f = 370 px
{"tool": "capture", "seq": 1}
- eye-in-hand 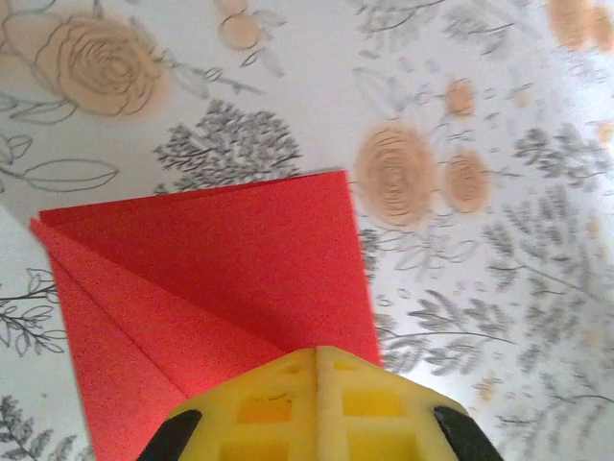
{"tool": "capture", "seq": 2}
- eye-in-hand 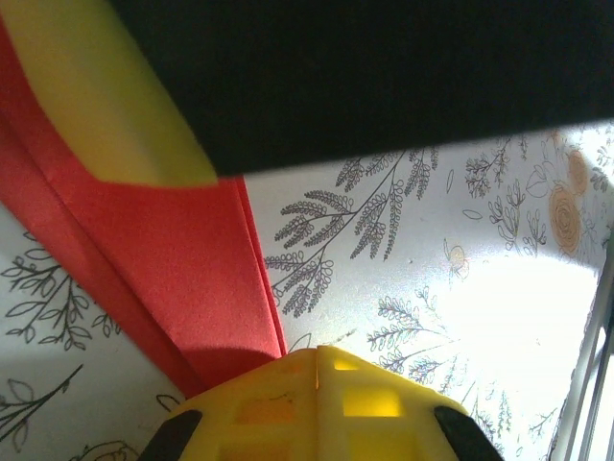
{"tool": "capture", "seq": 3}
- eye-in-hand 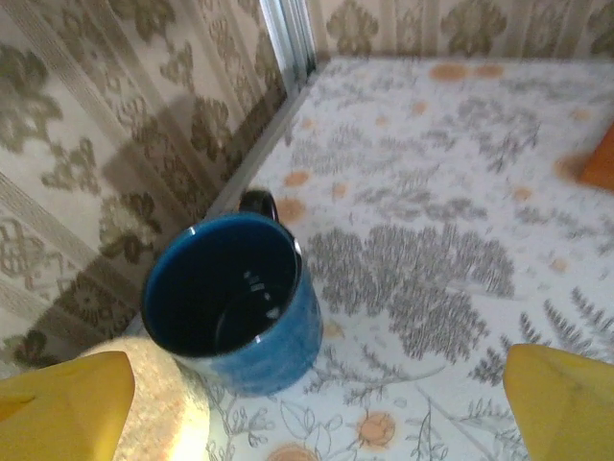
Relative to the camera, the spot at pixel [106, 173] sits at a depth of 30.7 centimetres.
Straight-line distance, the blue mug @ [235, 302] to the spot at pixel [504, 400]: 18.2 centimetres.
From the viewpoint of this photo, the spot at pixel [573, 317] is 22.9 centimetres away.
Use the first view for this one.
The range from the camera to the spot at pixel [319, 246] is 13.1 centimetres.
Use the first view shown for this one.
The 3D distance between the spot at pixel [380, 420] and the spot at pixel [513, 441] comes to 17.1 centimetres.
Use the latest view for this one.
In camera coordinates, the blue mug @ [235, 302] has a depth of 27.4 centimetres.
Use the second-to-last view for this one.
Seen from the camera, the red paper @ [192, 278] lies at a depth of 8.1 centimetres.
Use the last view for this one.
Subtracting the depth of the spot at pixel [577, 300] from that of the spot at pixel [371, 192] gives 9.4 centimetres.
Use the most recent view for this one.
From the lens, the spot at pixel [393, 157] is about 34.8 centimetres away.
